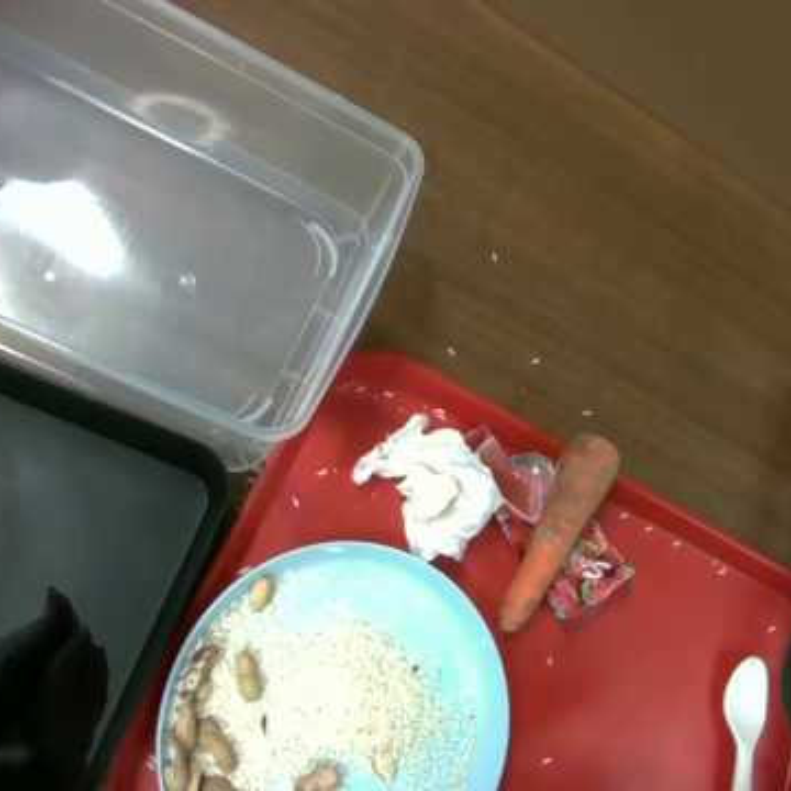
**Question:** Which image half, left or right, should the arm drop a lid in so it is on the other side from the orange carrot?
**Answer:** Left

**Question:** A person stands in front of the camera, facing it. Which of their hands, left or right, is nearer to the orange carrot?
**Answer:** Left

**Question:** If the black tray at <113, 460> were nudged toward the picture's centre line, which way would it travel, right or left?
**Answer:** Right

